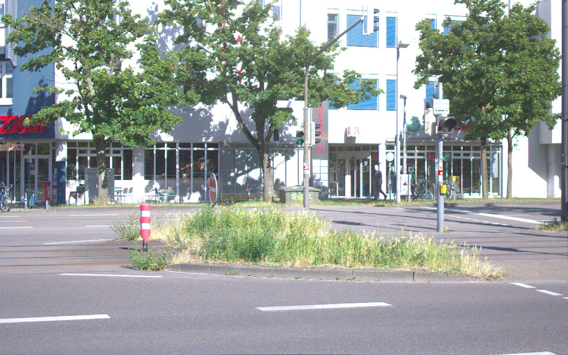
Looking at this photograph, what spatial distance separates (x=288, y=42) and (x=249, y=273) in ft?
102

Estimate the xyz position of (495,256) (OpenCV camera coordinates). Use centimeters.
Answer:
(343, 133, 1633)

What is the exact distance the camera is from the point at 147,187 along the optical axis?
49.1m

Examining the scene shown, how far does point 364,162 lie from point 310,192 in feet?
35.3

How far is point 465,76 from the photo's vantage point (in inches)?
1579

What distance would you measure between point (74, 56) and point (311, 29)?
10471 mm

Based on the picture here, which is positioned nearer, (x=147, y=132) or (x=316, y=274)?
(x=316, y=274)

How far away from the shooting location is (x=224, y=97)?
4393cm

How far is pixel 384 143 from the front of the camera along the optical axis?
176 feet

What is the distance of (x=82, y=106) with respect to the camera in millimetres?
39120

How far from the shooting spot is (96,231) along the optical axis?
23281mm

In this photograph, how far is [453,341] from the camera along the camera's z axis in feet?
28.8

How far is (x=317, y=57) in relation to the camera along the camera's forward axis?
1654 inches

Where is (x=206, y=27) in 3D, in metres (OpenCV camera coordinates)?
(-3.43, -6.56, 45.63)

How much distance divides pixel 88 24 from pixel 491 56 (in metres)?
16.2

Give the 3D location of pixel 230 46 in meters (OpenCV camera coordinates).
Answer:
(-2.54, -6.28, 50.36)

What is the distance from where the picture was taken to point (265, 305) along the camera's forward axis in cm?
1081

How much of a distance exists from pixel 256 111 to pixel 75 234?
29.2 m

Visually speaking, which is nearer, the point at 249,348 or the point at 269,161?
the point at 249,348

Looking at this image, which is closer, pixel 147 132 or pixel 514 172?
pixel 147 132

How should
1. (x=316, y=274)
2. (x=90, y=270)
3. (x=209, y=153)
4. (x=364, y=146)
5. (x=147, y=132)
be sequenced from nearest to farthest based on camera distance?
(x=316, y=274) → (x=90, y=270) → (x=147, y=132) → (x=209, y=153) → (x=364, y=146)

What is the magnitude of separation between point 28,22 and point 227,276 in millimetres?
26811

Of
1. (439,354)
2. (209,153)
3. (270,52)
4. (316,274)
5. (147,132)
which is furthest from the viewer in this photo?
(209,153)
